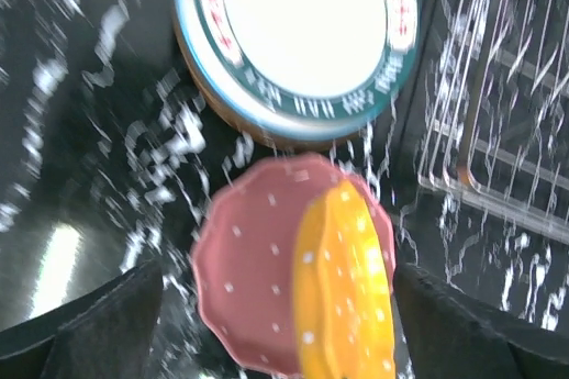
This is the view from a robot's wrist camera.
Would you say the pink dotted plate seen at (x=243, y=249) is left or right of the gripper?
left

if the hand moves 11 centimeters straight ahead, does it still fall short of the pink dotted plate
yes

